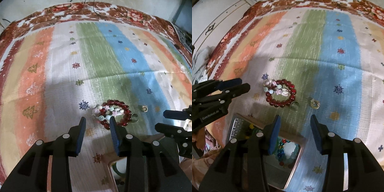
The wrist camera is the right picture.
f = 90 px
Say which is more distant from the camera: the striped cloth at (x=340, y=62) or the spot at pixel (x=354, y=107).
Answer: The striped cloth at (x=340, y=62) is the more distant one.
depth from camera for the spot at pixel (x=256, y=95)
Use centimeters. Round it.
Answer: Looks like 23 centimeters.
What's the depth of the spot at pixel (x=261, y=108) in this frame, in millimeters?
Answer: Close to 216 millimeters.
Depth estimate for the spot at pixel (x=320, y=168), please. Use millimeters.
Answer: About 129 millimeters.
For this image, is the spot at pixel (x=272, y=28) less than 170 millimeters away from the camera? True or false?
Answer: false
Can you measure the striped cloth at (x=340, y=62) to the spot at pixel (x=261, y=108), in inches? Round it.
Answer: Roughly 9 inches.
